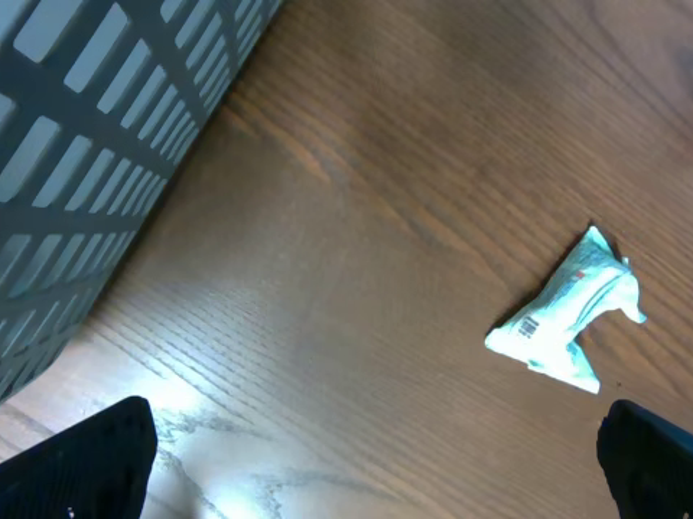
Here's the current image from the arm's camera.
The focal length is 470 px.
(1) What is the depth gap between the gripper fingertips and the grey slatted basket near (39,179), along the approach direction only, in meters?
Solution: 0.07 m
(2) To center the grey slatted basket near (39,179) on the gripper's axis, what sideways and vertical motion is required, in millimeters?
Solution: 103 mm left, 32 mm up
